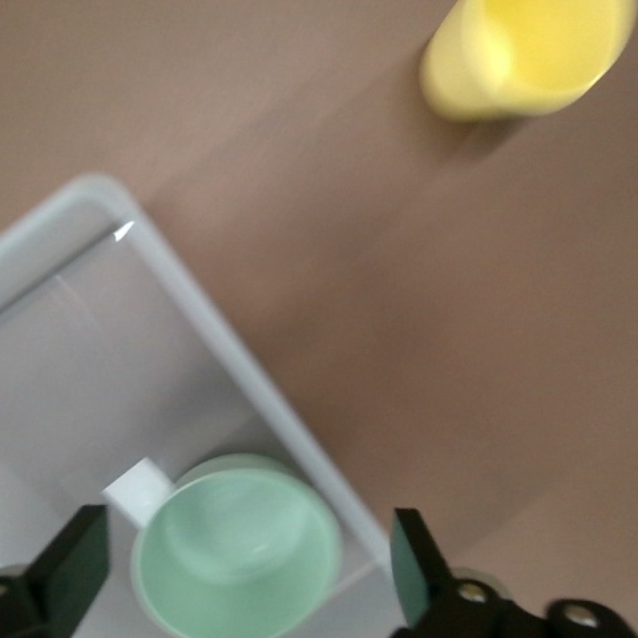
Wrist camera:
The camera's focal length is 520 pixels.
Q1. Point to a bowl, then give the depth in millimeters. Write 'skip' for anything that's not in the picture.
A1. (242, 550), 351 mm

